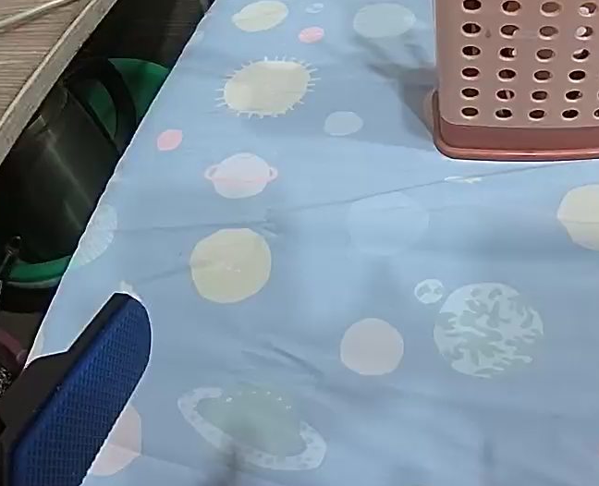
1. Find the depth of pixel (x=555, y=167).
30.2 cm
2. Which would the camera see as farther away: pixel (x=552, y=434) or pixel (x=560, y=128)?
pixel (x=560, y=128)
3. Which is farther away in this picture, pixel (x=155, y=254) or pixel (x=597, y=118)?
pixel (x=155, y=254)
